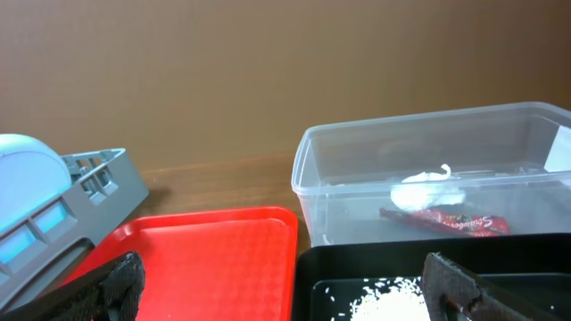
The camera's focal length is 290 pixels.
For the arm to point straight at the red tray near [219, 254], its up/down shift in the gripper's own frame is 19.9 cm down.
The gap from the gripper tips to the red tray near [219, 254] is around 30.9 cm.
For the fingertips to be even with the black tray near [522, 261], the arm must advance 13.6 cm.
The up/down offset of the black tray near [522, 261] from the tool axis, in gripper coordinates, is 12.9 cm down.
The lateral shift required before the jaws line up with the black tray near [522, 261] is 22.5 cm to the right.
